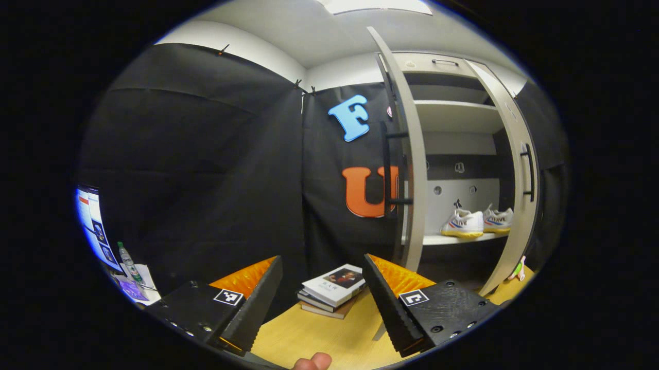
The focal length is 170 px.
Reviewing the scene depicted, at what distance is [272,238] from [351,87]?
1.190 metres

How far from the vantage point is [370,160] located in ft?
2.872

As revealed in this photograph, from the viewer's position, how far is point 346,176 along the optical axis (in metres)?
0.909

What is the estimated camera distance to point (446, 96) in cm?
46.2

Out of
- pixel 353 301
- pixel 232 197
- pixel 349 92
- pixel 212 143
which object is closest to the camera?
pixel 353 301

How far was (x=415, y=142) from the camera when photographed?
16.4 cm

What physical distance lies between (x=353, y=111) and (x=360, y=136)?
21.7 centimetres

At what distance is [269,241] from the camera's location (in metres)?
0.736

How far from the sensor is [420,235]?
155mm

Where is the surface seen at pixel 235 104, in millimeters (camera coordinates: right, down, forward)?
(-424, -427, 576)

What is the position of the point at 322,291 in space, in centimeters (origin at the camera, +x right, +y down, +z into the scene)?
(-1.9, 39.0, 43.8)

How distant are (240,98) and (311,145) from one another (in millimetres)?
525

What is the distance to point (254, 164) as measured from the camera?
0.699 m

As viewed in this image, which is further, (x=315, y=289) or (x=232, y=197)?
(x=232, y=197)

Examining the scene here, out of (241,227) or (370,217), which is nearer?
(241,227)

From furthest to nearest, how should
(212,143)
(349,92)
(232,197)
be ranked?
(349,92)
(232,197)
(212,143)

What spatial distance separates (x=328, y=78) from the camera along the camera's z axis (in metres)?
1.507

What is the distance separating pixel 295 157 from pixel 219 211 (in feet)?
1.750

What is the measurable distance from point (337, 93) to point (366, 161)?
23.76 inches

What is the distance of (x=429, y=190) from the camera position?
1.899 feet

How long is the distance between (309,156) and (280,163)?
19.8 centimetres

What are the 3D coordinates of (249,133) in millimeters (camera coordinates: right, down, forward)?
(-369, -281, 671)

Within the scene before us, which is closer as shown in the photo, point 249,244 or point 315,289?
point 315,289
